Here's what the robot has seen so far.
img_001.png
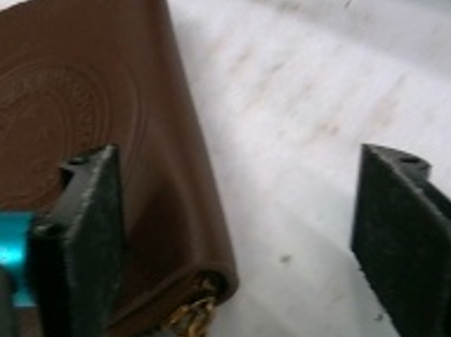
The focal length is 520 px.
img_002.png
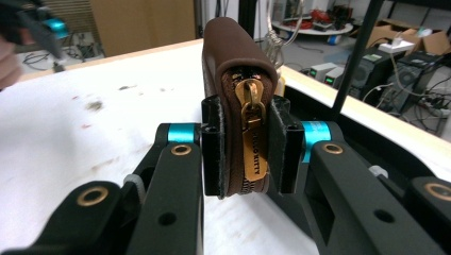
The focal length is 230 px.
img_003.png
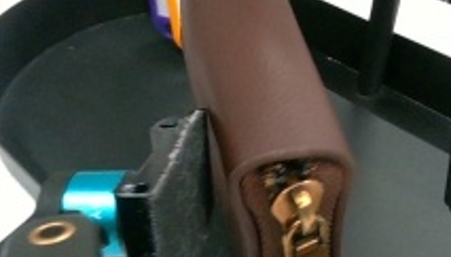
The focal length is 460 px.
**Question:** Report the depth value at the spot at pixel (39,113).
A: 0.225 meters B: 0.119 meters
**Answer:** A

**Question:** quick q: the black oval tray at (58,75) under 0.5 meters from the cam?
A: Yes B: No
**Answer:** A

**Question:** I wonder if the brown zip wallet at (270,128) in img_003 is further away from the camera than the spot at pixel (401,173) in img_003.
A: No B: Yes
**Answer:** A

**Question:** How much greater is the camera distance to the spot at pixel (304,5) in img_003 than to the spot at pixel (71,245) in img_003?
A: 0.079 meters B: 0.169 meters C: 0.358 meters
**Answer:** B

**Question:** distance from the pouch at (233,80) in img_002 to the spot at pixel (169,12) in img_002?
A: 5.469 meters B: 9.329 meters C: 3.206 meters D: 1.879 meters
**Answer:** D

